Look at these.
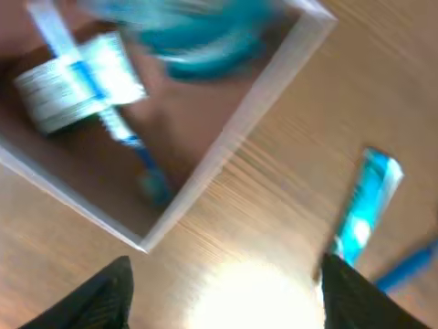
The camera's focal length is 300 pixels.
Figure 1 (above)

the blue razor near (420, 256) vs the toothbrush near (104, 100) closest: The toothbrush.
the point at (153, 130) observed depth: 27cm.
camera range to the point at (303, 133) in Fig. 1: 28cm.
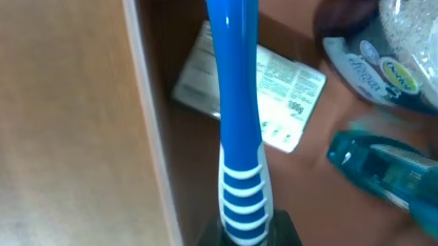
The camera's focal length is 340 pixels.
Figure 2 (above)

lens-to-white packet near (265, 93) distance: 22cm.
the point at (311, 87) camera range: 22cm.
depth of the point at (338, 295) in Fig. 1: 8cm.
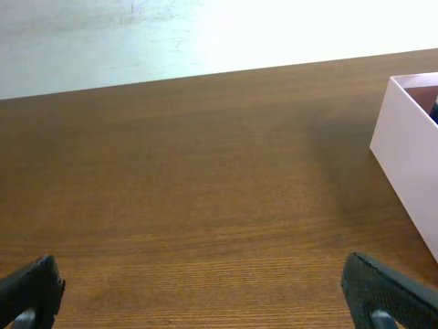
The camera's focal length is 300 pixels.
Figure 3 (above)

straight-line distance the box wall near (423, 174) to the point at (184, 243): 23cm.
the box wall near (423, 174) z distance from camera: 26cm.
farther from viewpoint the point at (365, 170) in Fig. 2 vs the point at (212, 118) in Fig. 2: The point at (212, 118) in Fig. 2.
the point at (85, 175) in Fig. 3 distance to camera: 39cm.
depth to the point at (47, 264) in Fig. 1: 29cm.
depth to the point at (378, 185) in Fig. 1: 28cm.
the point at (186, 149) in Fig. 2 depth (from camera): 24cm.
